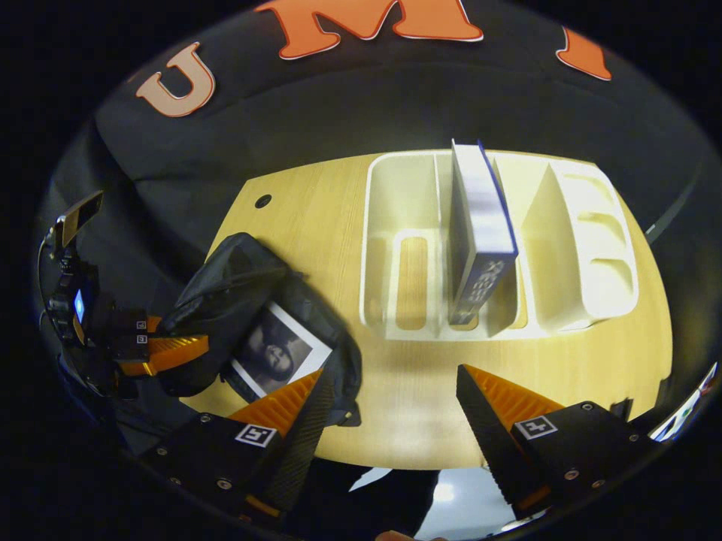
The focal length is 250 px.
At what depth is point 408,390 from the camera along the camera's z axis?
0.30 meters

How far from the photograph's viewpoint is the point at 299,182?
62.1 centimetres

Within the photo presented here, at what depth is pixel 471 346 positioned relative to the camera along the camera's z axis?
0.30m

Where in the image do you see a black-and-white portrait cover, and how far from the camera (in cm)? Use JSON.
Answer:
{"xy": [274, 357], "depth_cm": 34.6}

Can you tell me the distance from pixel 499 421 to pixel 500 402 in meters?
0.02

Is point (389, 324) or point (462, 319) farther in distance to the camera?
point (389, 324)

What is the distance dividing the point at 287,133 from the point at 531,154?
2.042 feet

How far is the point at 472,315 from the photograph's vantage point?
272 millimetres

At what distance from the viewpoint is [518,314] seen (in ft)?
0.67

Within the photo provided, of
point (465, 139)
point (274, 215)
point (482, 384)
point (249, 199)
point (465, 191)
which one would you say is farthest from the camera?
point (249, 199)

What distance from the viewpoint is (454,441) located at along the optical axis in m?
0.24

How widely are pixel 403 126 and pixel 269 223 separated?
1.361ft

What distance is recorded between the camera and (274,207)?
0.60 metres

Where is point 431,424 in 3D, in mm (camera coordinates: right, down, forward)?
(93, 245, 266)

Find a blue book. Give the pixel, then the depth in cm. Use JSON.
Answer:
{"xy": [480, 225], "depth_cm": 14.9}

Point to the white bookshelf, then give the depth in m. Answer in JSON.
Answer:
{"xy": [578, 248], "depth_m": 0.183}

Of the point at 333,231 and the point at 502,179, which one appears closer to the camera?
the point at 502,179

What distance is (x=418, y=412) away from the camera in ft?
0.92

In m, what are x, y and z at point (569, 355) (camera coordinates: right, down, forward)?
(0.311, 0.144, 0.242)

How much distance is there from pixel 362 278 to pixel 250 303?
0.544ft
